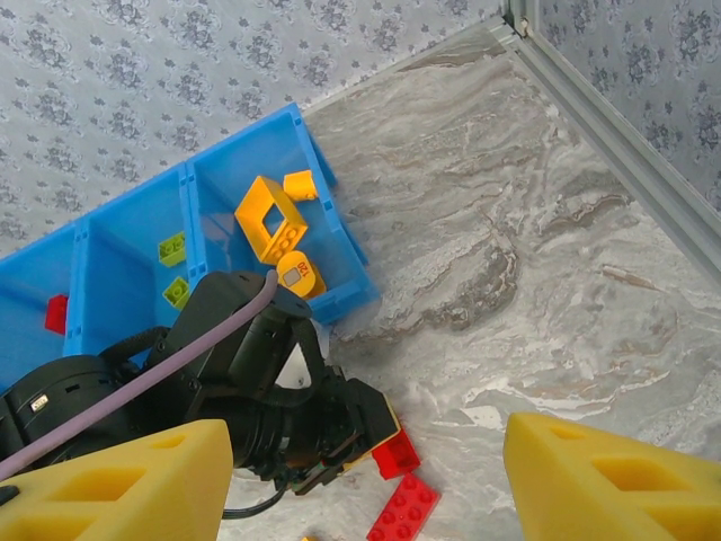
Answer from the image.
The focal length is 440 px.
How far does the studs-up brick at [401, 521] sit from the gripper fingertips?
319 millimetres
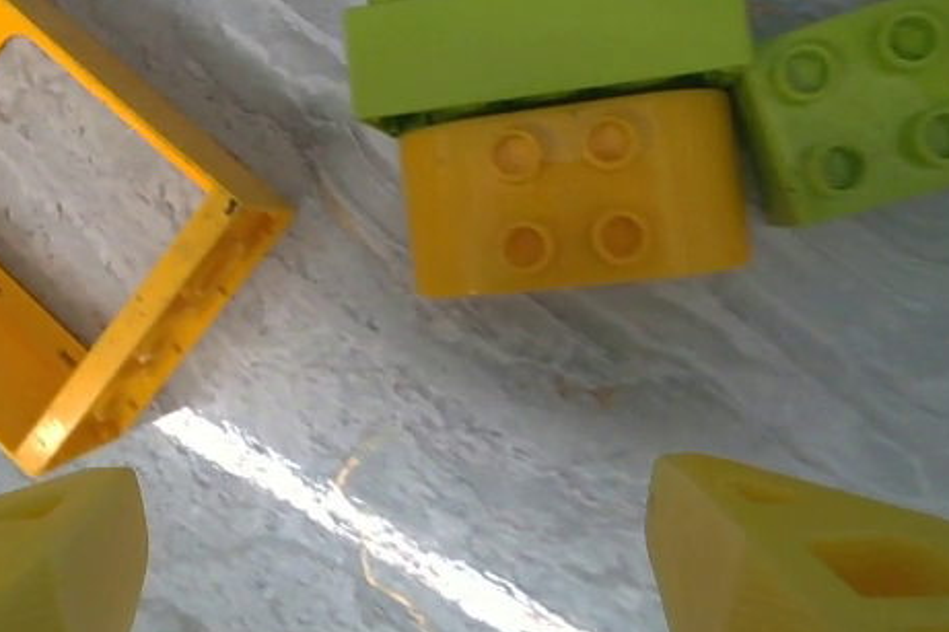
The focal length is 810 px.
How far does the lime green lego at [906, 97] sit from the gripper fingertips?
102 millimetres
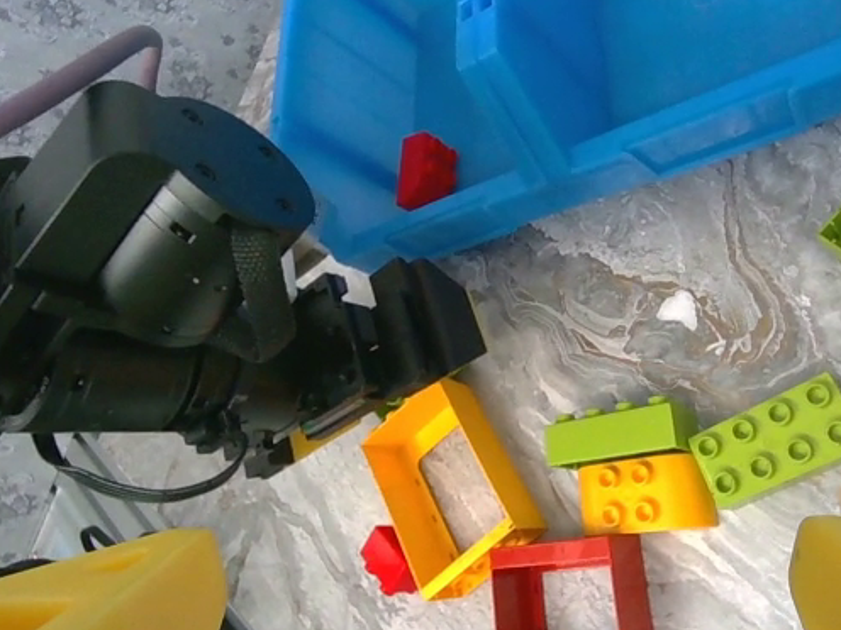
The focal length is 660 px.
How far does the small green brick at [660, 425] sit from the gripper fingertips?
199 millimetres
